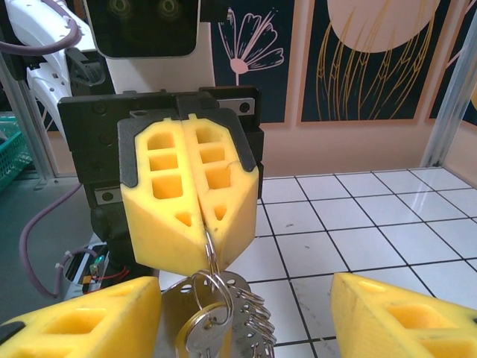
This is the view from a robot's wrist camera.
Relative to the keys at column 205, row 339, the gripper is on the right.
To align with the gripper, the silvery holed plate at column 168, row 298 must be shifted in the image frame to the right.
